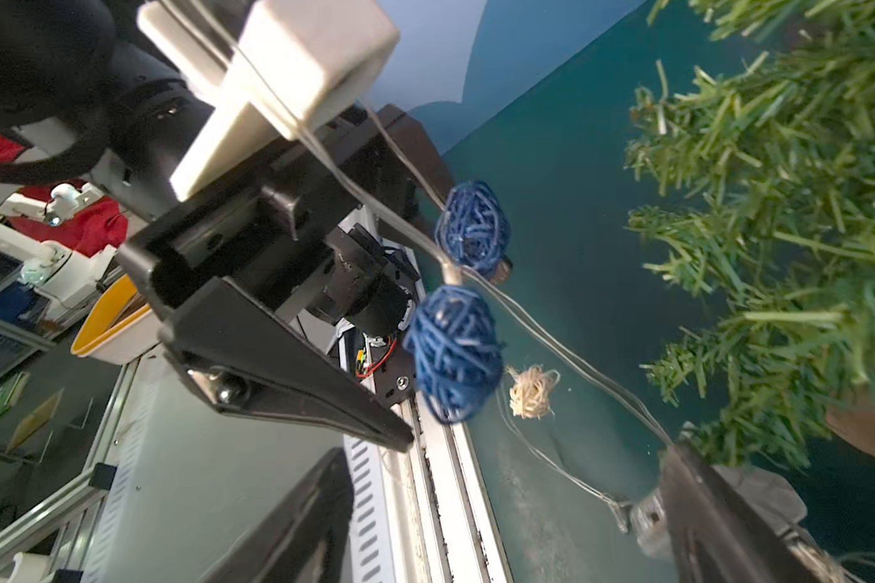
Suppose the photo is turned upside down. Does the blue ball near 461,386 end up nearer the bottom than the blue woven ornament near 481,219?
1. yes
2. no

2

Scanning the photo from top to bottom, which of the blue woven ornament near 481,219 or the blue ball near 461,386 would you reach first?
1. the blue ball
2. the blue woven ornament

2

